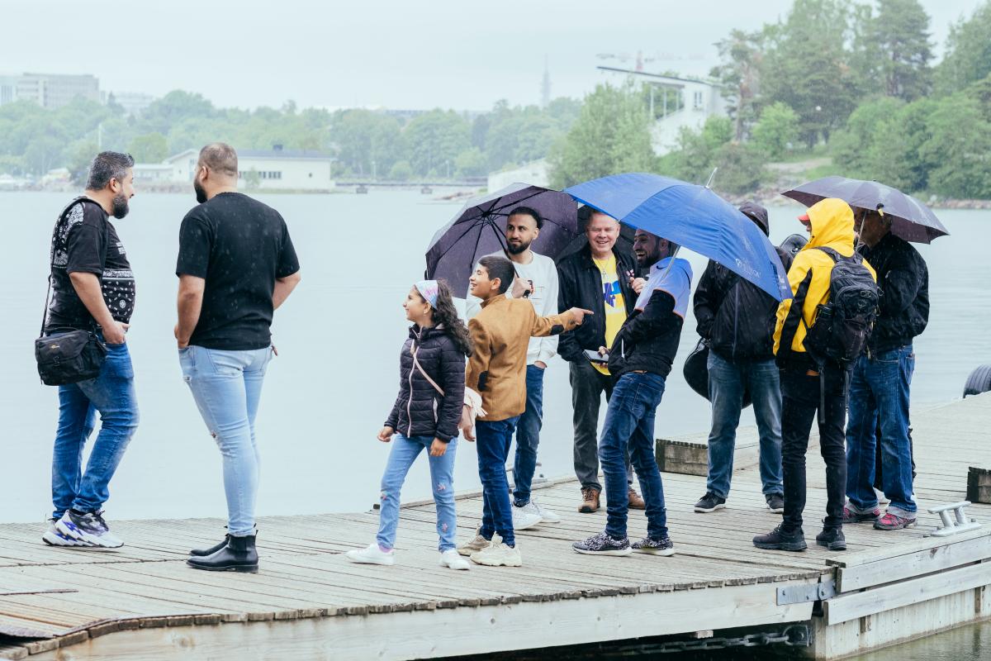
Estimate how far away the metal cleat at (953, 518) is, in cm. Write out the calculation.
Opposite edges: (925, 535), (980, 525)
Physical size ~ 28.9 cm
Size in pixels = sqrt((980 - 925)**2 + (535 - 525)**2) = 56 px
Focal length ~ 2520 px
Depth = focal length * physical size / size in pixels = 2520 * 28.9 / 56 = 1300.5 cm
